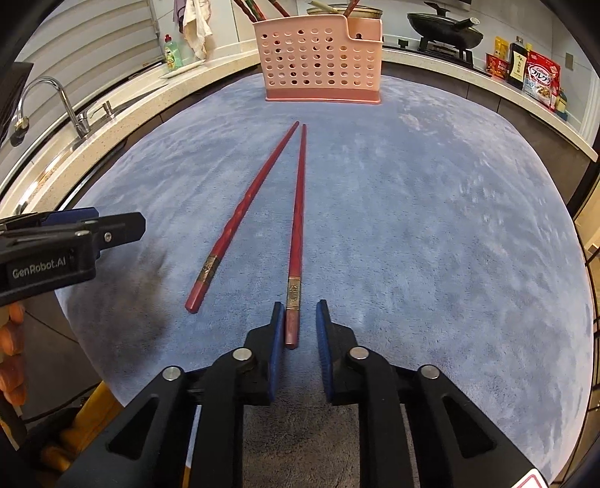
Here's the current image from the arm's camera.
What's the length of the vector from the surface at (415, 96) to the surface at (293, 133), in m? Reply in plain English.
In the real scene, the surface at (415, 96) and the surface at (293, 133) are separated by 0.278 metres, point to point.
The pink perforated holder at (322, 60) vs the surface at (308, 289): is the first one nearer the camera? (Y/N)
N.
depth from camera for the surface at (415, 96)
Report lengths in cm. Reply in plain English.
Measured from the camera, the surface at (415, 96) is 31.7 centimetres away.
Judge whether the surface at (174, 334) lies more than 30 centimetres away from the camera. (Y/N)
N.
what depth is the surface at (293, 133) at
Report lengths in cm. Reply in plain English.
From the lens, the surface at (293, 133) is about 23.5 centimetres away.
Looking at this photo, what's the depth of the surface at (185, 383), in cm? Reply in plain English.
Measured from the camera, the surface at (185, 383) is 6.3 centimetres away.
